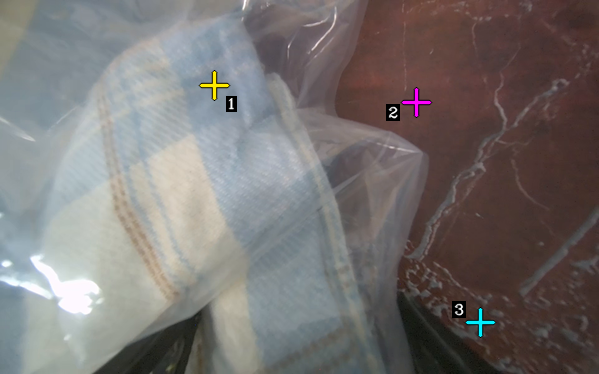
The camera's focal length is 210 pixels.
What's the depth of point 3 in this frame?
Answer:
0.096 m.
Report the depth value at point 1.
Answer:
0.077 m.
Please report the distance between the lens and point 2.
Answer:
0.131 m.
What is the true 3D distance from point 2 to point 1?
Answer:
0.119 m.
